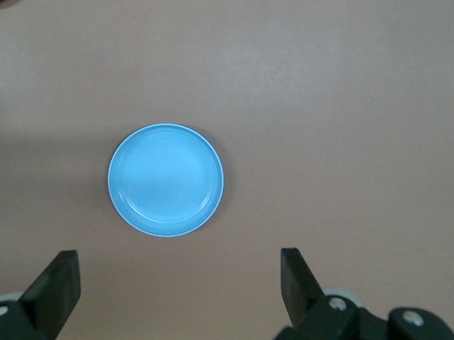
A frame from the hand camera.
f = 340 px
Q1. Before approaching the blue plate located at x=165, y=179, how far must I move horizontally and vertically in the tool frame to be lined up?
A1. left: 51 millimeters, down: 79 millimeters

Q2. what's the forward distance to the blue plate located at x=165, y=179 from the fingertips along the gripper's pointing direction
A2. around 431 millimeters

